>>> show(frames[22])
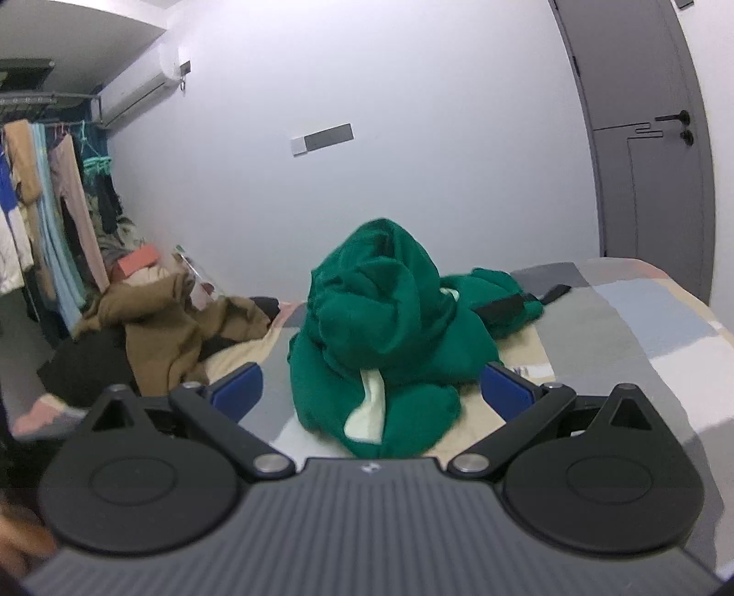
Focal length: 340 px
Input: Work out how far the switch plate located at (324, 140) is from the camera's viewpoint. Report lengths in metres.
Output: 1.71 m
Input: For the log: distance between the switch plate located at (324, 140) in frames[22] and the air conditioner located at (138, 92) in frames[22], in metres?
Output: 1.32 m
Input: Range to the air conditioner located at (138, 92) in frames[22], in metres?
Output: 1.54 m
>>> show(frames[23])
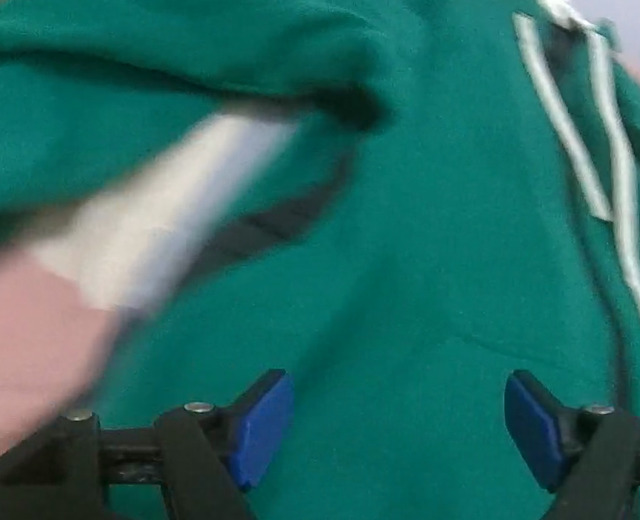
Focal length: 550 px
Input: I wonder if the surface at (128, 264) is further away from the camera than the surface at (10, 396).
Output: yes
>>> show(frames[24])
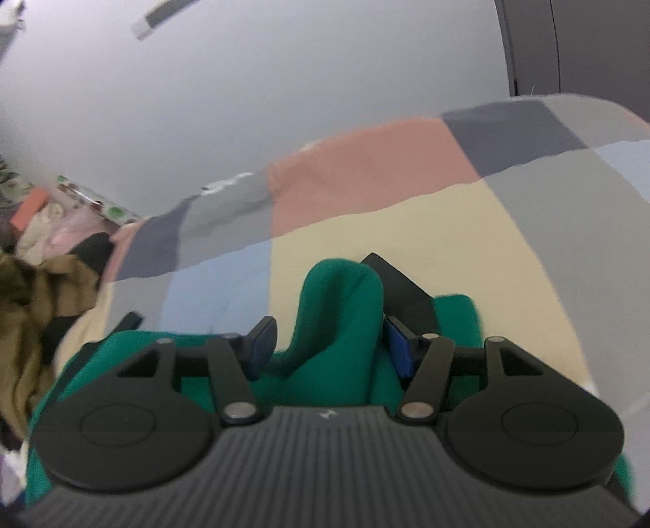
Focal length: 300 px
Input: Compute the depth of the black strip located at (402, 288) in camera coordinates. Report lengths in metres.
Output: 0.19 m
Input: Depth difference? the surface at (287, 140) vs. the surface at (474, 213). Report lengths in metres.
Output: 1.19 m
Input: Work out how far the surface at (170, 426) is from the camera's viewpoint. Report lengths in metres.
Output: 0.05 m
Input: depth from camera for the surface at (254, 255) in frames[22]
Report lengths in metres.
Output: 1.99 m
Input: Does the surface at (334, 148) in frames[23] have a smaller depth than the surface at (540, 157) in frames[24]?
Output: no
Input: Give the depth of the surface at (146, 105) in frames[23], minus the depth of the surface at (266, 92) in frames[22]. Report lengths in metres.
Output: -1.32 m
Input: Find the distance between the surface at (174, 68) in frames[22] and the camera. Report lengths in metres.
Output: 1.57 m
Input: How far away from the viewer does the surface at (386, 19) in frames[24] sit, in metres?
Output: 1.04 m
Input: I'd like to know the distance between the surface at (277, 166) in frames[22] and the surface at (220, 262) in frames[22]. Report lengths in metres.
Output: 0.72 m
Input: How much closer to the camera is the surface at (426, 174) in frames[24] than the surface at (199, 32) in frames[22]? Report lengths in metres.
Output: 1.22 m
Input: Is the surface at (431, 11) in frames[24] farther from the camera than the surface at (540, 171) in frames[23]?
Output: yes
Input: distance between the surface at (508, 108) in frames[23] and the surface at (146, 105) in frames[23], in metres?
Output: 0.28 m
